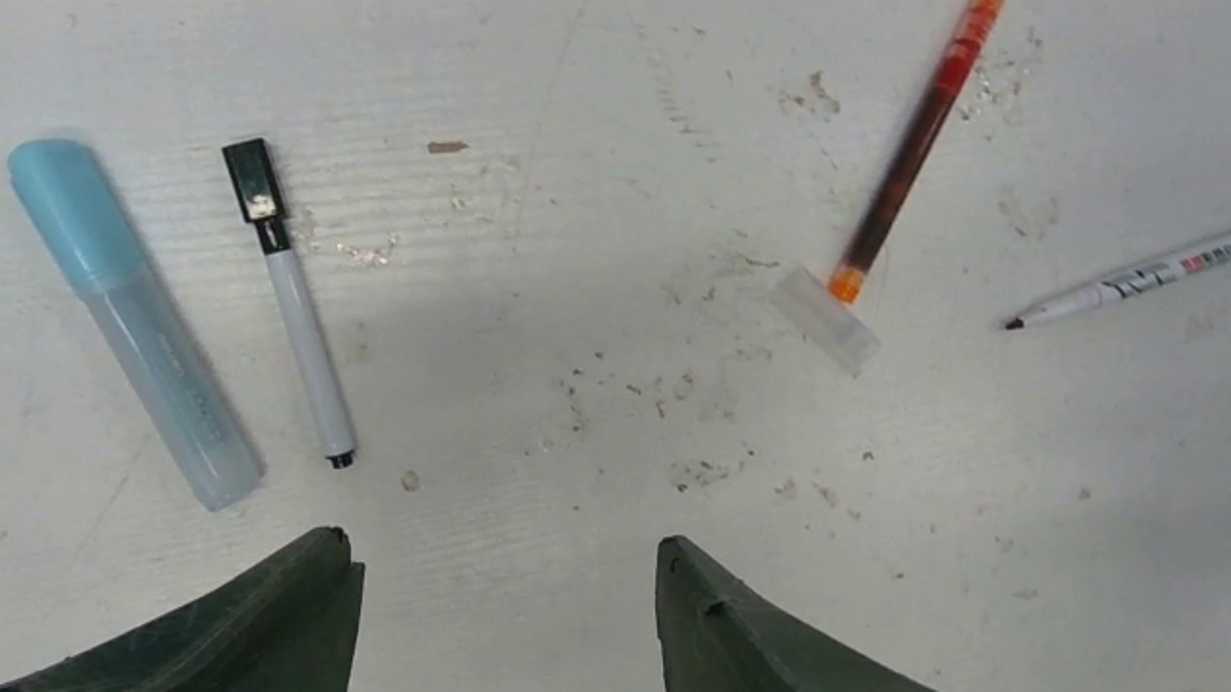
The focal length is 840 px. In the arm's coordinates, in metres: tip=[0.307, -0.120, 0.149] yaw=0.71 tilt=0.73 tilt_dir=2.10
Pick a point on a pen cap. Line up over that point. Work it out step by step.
Pen cap: pixel (80, 218)
Where the gripper would land: (457, 432)
Gap right in the image ≈ -0.109 m
Gap up in the image ≈ 0.068 m
Image right, in the arm's axes = (cos(yaw), sin(yaw)) = (cos(0.71), sin(0.71)) = (0.758, 0.652)
Image up, in the arm's axes = (-sin(yaw), cos(yaw)) = (-0.652, 0.758)
Move = gap right * image right + gap up * image up = -0.109 * (0.758, 0.652) + 0.068 * (-0.652, 0.758) = (-0.127, -0.020) m
Goal = tip + move = (0.307, -0.120) + (-0.127, -0.020) = (0.180, -0.140) m
Length of the move = sqrt((-0.127)^2 + (-0.020)^2) = 0.129 m
Lined up already (within 0.02 m)? 0.129 >= 0.02, so no
